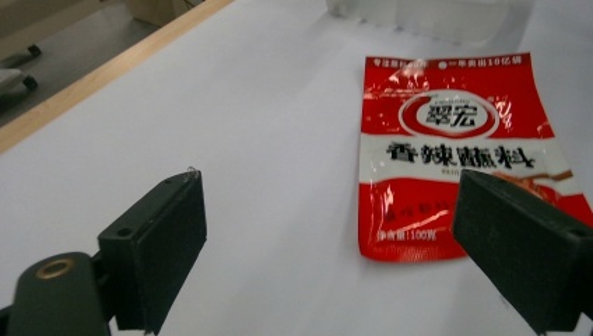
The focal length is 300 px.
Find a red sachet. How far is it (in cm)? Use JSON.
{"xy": [453, 150], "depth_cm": 25.4}
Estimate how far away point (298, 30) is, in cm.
40.6
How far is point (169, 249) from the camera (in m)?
0.07
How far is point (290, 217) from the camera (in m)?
0.24
